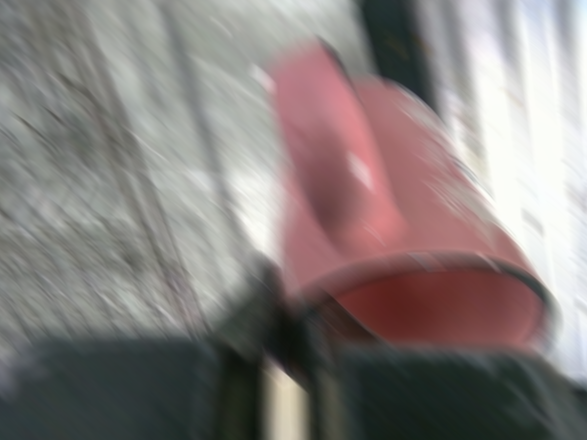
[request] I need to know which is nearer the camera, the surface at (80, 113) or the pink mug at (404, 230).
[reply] The pink mug at (404, 230).
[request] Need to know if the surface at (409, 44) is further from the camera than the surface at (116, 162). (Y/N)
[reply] N.
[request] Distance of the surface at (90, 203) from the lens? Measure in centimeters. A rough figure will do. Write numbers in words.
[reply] Thirty-two centimetres.
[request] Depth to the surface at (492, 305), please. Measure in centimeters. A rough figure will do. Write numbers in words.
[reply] Thirteen centimetres.
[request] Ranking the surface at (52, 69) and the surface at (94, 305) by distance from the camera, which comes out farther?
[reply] The surface at (94, 305).
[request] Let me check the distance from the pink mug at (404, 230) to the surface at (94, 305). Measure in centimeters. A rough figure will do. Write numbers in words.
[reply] Thirty-seven centimetres.
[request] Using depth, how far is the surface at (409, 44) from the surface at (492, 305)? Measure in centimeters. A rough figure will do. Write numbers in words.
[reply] Eighteen centimetres.
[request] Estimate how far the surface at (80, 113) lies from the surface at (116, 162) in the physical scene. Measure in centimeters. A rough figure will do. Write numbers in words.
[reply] Five centimetres.
